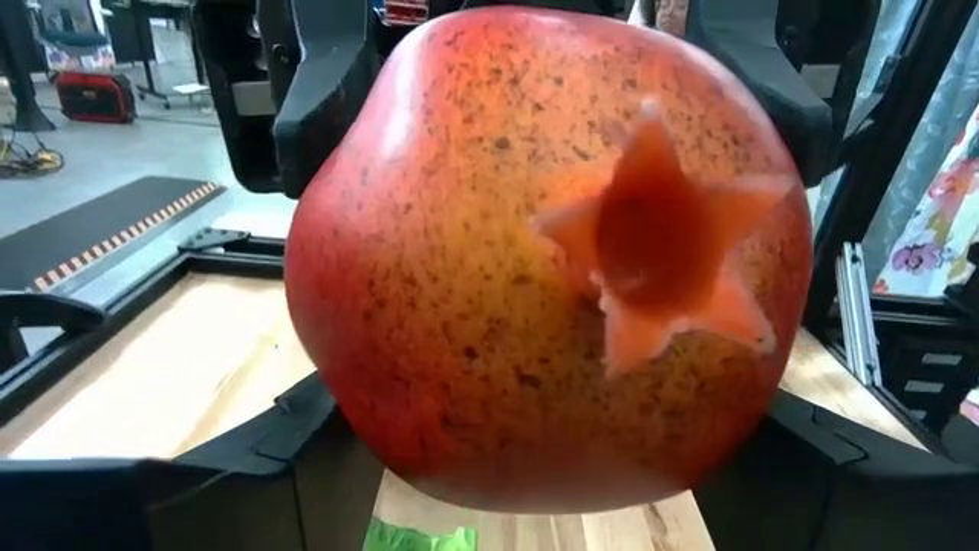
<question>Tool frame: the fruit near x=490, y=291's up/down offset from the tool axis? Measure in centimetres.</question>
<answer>Up by 3.4 cm.</answer>
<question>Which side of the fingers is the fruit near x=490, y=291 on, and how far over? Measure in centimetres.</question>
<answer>Left by 1.0 cm.</answer>
